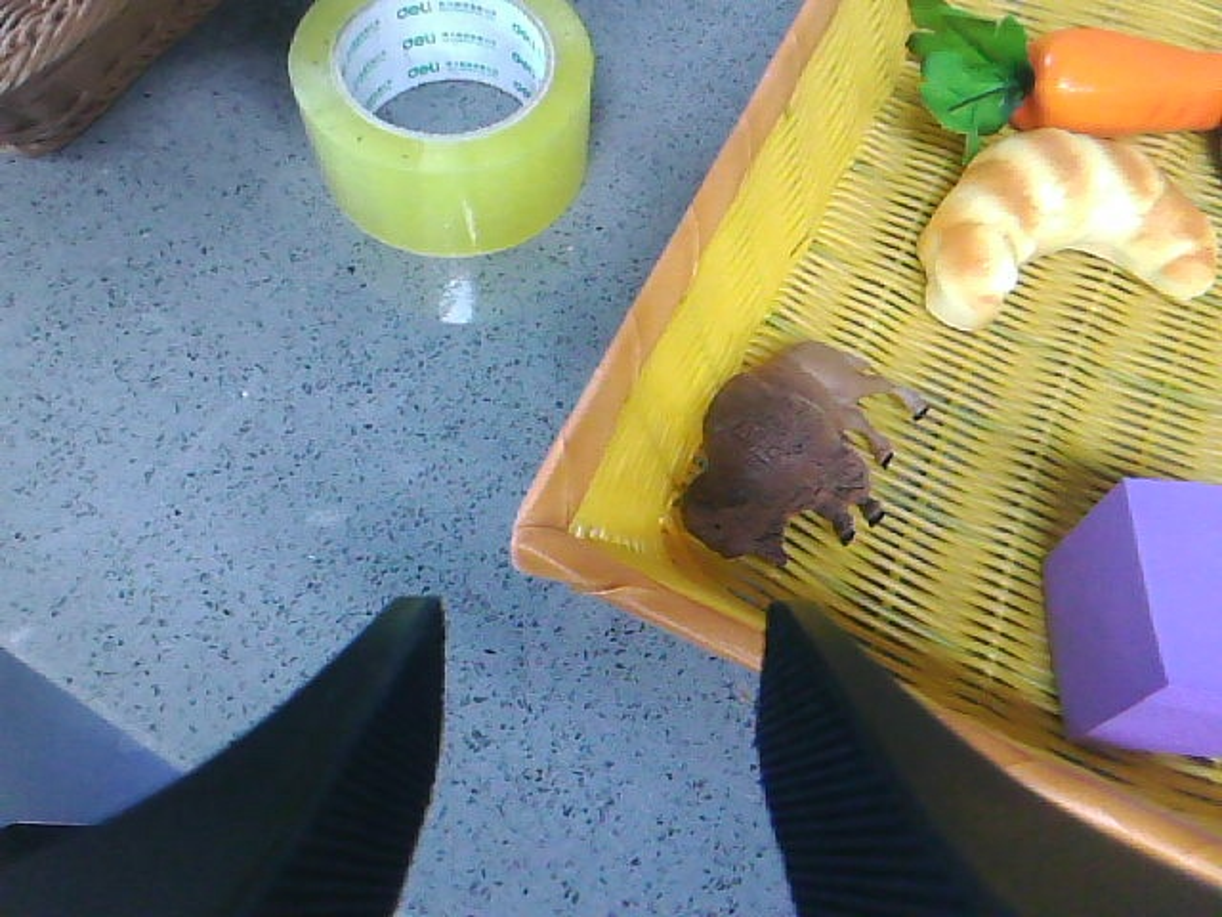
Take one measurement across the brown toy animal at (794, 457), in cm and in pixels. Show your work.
Physical size ≈ 5.5 cm
Edges: (704, 419), (868, 488)
Apparent size = √((868 - 704)² + (488 - 419)²) = 178 px
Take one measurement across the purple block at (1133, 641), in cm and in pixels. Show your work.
Physical size ≈ 7.7 cm
Edges: (1133, 480), (1133, 747)
Apparent size = 747 - 480 = 267 px
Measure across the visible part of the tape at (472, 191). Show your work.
Physical size ≈ 10.1 cm
Edges: (306, 127), (589, 127)
Apparent size = 589 - 306 = 283 px
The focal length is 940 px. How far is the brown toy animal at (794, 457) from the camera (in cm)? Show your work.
Distance from the camera = focal length · physical size / apparent size = 940 · 5.5 / 178 = 29.0 cm
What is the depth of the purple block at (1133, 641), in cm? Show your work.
Distance from the camera = focal length · physical size / apparent size = 940 · 7.7 / 267 = 27.1 cm
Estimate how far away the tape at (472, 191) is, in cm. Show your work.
Distance from the camera = focal length · physical size / apparent size = 940 · 10.1 / 283 = 33.5 cm
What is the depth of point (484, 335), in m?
0.352
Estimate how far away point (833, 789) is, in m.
0.074
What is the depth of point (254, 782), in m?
0.072
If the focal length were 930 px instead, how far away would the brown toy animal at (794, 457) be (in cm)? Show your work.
Distance from the camera = focal length · physical size / apparent size = 930 · 5.5 / 178 = 28.7 cm
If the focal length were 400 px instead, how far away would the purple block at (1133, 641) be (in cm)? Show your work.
Distance from the camera = focal length · physical size / apparent size = 400 · 7.7 / 267 = 11.5 cm
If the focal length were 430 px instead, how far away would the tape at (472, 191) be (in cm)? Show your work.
Distance from the camera = focal length · physical size / apparent size = 430 · 10.1 / 283 = 15.3 cm
